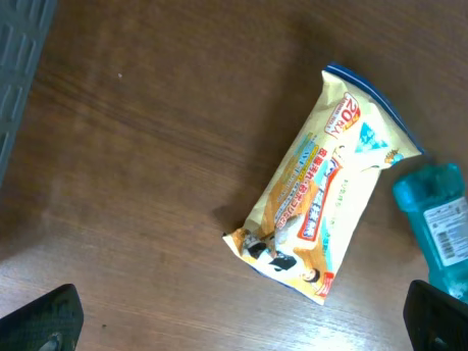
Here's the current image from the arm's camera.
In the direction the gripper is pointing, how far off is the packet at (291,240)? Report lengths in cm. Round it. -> 17cm.
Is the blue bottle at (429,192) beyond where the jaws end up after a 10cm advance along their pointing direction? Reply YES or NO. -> YES.
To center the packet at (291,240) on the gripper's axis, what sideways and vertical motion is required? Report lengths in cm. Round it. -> Right by 4cm, then down by 10cm.
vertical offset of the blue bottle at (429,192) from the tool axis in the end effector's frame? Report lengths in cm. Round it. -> Down by 8cm.
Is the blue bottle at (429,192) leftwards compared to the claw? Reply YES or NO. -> NO.
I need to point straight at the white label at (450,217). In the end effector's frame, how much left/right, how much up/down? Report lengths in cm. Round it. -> Right by 20cm, then down by 10cm.
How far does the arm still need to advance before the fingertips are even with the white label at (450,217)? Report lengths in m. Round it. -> 0.21m.
